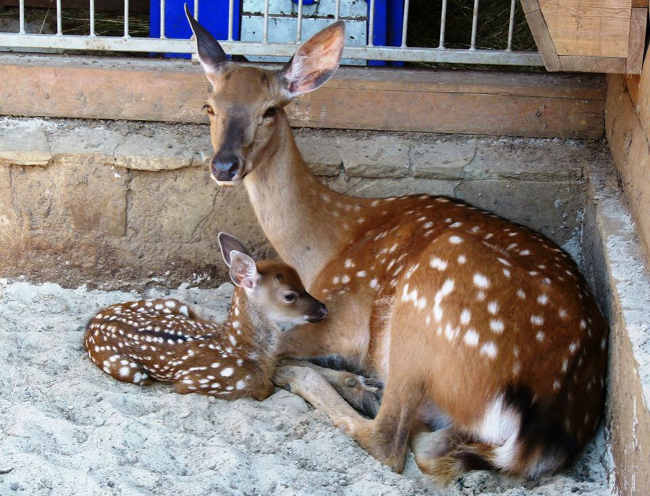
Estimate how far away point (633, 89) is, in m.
4.520
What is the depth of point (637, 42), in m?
4.074
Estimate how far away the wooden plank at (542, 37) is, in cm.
418.0
